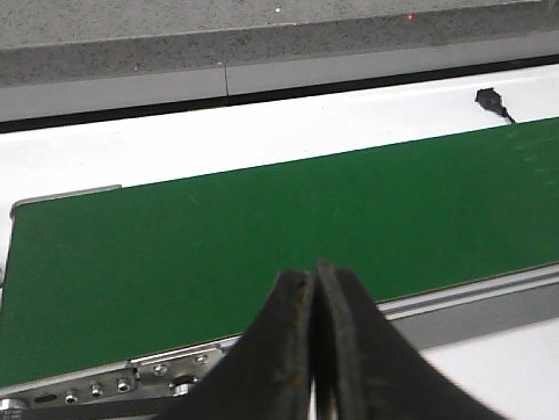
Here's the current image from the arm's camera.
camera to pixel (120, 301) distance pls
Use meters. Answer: 0.375
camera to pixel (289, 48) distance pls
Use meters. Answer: 0.592
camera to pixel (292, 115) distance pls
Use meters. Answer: 0.622
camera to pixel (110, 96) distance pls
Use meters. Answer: 0.607
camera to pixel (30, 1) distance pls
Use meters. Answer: 0.603
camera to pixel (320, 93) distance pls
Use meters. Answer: 0.655
